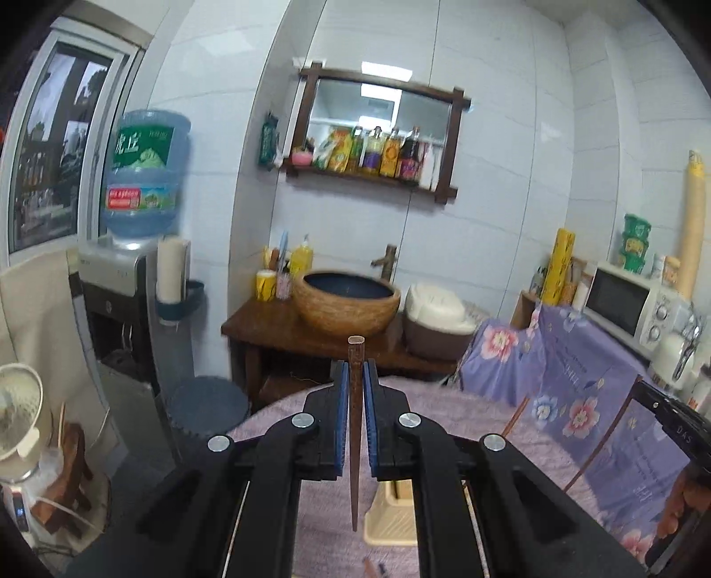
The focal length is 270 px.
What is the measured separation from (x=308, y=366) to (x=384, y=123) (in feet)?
3.68

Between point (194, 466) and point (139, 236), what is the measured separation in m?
0.84

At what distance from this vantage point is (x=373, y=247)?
3.920 ft

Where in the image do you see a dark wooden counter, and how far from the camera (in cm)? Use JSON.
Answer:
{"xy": [284, 320], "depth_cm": 93.8}

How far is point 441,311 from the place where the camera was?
76.9 centimetres

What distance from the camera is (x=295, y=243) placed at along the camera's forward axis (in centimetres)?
119.1

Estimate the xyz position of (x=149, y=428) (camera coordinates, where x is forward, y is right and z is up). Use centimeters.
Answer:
(69.5, -75.4, -47.4)

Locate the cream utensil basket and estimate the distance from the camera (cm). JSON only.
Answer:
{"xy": [389, 518], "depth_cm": 23.8}

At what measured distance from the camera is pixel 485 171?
106.7 centimetres

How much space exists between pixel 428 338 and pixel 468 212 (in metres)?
0.68

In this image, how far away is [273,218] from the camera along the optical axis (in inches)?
45.56

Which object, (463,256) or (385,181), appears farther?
(463,256)

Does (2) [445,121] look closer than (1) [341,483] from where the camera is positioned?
No

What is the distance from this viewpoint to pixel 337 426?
0.07 metres

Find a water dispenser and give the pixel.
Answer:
(133, 284)

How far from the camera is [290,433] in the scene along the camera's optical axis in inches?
2.71

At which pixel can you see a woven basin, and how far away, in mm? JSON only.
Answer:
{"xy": [347, 303], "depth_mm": 816}

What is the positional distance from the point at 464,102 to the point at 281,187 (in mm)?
928

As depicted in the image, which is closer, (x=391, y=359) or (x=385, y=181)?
(x=391, y=359)

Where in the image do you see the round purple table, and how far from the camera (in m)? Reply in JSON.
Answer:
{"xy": [489, 427], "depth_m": 0.544}

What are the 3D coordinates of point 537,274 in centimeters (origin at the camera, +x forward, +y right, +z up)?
(117.9, 93.8, 12.1)

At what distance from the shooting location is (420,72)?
0.92 m

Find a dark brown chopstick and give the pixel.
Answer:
(354, 444)
